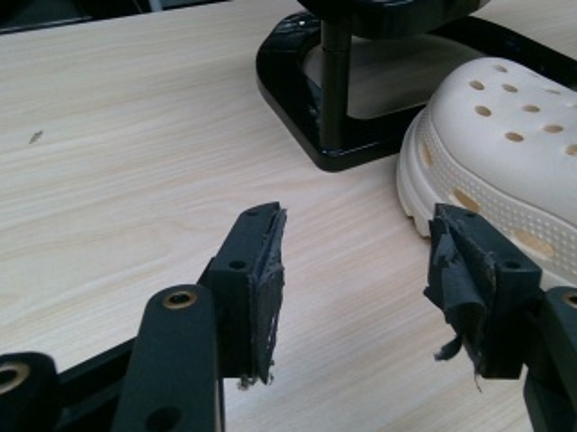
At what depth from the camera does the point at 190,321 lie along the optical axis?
6.5 cm

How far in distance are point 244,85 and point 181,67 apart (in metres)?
0.069

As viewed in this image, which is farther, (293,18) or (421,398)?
(293,18)

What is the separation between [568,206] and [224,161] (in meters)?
0.198

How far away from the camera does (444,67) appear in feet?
1.143

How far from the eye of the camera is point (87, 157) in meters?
0.273

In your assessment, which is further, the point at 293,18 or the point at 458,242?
the point at 293,18

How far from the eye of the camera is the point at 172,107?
314 millimetres

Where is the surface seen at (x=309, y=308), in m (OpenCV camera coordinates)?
(0.010, 0.044, 0.184)

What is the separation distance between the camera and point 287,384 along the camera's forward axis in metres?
0.160

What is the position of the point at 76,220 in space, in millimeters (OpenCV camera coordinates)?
(-119, 3, 232)

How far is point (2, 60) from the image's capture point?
0.378 m

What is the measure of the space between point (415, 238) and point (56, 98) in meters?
0.301

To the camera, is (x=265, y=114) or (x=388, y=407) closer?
(x=388, y=407)

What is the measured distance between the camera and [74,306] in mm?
191

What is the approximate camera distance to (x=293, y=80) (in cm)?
31.3

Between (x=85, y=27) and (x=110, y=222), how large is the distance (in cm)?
31.0
